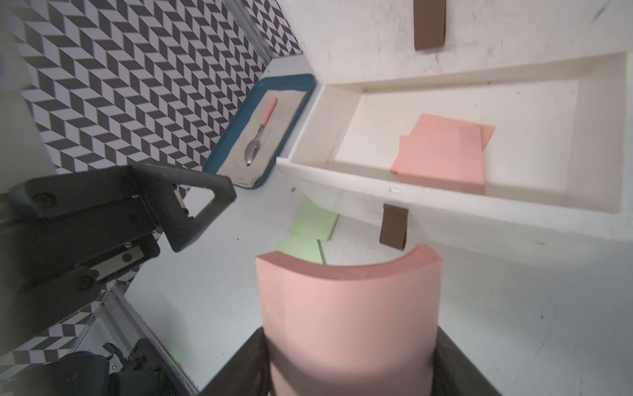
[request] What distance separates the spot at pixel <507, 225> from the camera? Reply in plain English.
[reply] The depth is 5.5 inches.
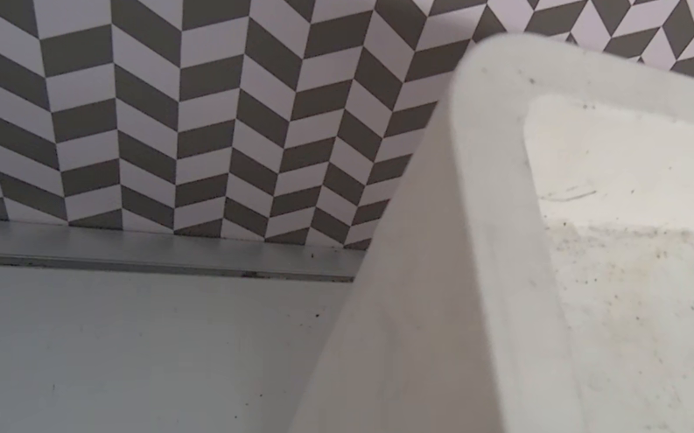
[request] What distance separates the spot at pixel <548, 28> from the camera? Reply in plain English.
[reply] The depth is 11.8 inches.
